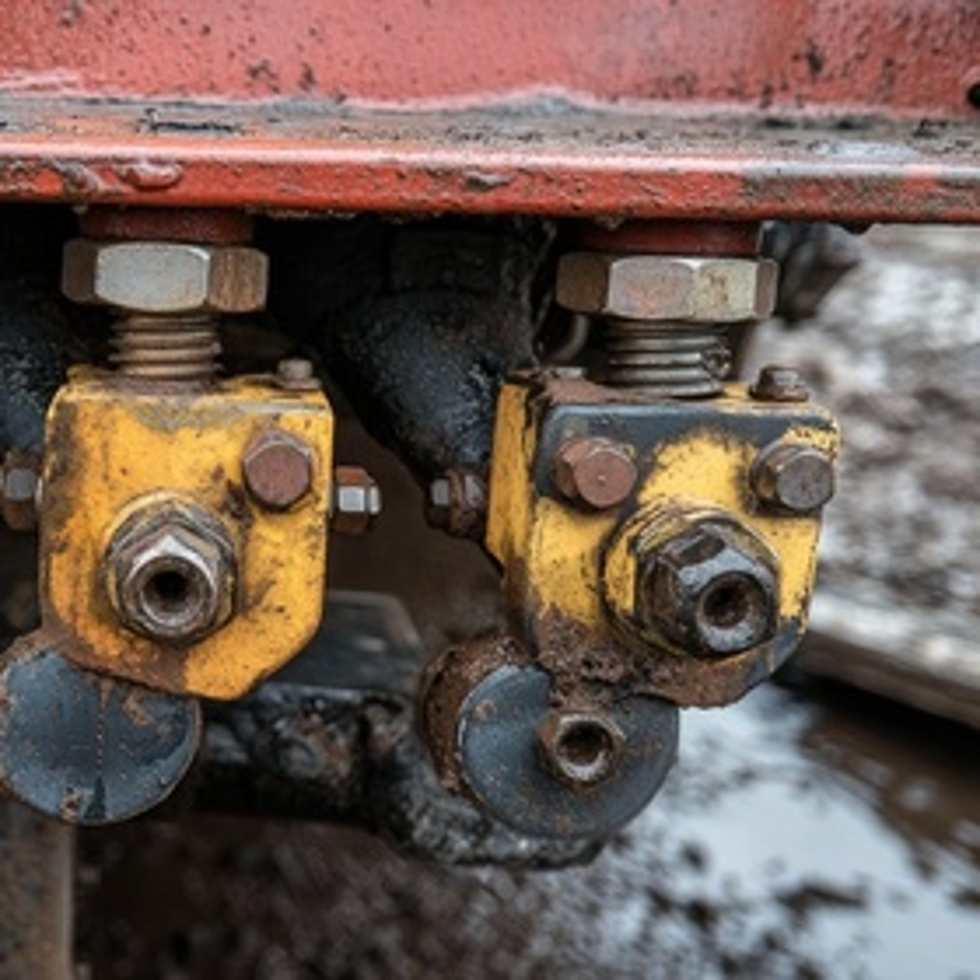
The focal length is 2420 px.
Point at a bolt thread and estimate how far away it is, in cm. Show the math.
Location: (666, 358)
Opposite edges: (607, 355), (729, 362)
Span in the image = sqrt((729 - 607)^2 + (362 - 355)^2) = 122 px
Real span: about 3.2 cm
Depth = focal length * real span / span in the image = 2420 * 3.2 / 122 = 63.5 cm
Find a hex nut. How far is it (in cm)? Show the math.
Location: (666, 288)
Opposite edges: (558, 281), (775, 292)
Span in the image = sqrt((775 - 558)^2 + (292 - 281)^2) = 217 px
Real span: about 5.5 cm
Depth = focal length * real span / span in the image = 2420 * 5.5 / 217 = 61.3 cm
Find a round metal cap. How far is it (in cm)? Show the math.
Location: (530, 771)
Opposite edges: (460, 740), (663, 778)
Span in the image = sqrt((663 - 460)^2 + (778 - 740)^2) = 207 px
Real span: about 5.4 cm
Depth = focal length * real span / span in the image = 2420 * 5.4 / 207 = 63.1 cm
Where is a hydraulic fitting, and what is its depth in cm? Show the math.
Location: (159, 519)
Opposite edges: (103, 820), (215, 218)
Span in the image = sqrt((215 - 103)^2 + (820 - 218)^2) = 612 px
Real span: about 15.5 cm
Depth = focal length * real span / span in the image = 2420 * 15.5 / 612 = 61.3 cm
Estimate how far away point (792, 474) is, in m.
0.601
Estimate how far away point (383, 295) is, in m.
0.692
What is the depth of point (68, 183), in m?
0.571
